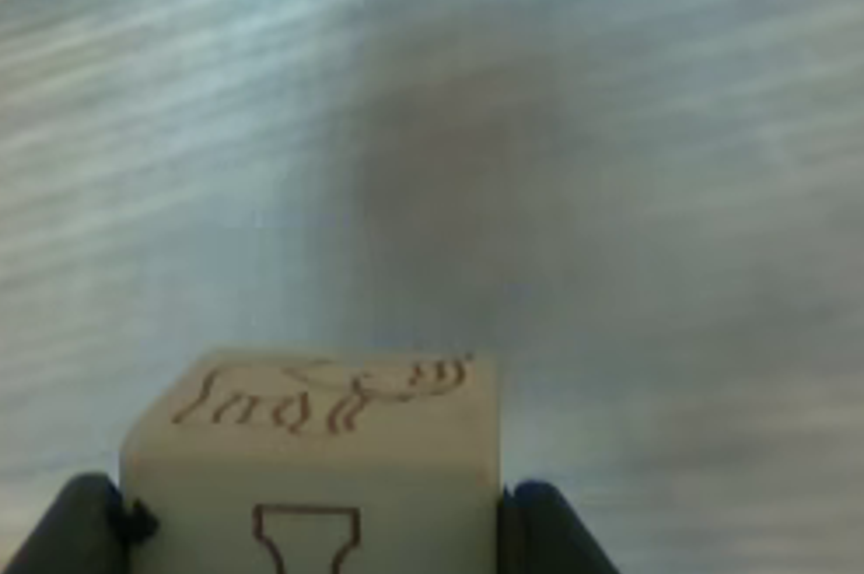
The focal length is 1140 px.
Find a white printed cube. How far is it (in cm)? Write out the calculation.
Location: (313, 477)
Endpoints: (134, 554), (494, 554)
Apparent size = 494 - 134 = 360 px
Real size ~ 2.6 cm
Distance from the camera = focal length * real size / apparent size = 1140 * 2.6 / 360 = 8.2 cm
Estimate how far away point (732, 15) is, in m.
0.21
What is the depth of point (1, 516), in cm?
23.8
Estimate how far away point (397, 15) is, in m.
0.22
